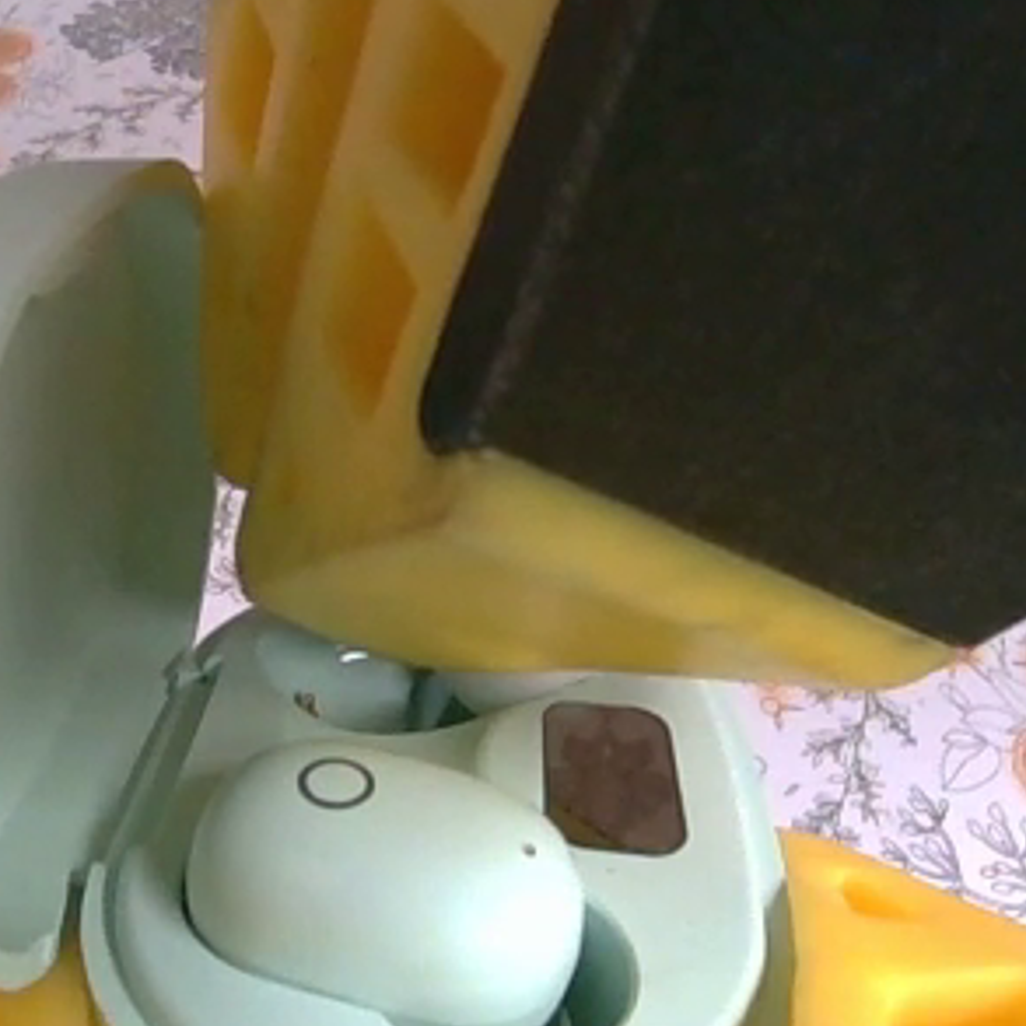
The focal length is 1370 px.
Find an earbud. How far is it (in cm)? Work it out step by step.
Pixel: (390, 884)
Edges: (208, 809), (572, 964)
Size in the image = √((572 − 208)² + (964 − 809)²) = 396 px
Real size ≈ 2.0 cm
Distance = focal length × real size / size in the image = 1370 × 2.0 / 396 = 6.9 cm
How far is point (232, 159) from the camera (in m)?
0.091
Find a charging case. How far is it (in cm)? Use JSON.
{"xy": [1, 733], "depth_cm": 7.3}
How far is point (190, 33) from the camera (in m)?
0.652
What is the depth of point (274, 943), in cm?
6.7
